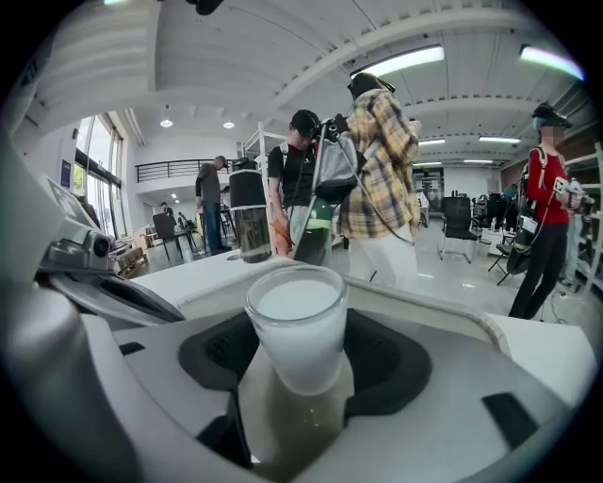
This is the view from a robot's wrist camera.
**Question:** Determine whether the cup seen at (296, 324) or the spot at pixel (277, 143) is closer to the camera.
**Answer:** The cup seen at (296, 324).

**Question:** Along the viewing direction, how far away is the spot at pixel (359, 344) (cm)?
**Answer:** Roughly 7.0 cm.

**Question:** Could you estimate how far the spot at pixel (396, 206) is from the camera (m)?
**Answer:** It's about 0.439 m away.

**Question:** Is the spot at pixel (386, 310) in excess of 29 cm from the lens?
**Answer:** no

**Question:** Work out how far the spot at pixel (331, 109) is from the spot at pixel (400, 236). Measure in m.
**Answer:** Close to 3.446 m.

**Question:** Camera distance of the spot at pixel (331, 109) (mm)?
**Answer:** It's roughly 2429 mm from the lens.

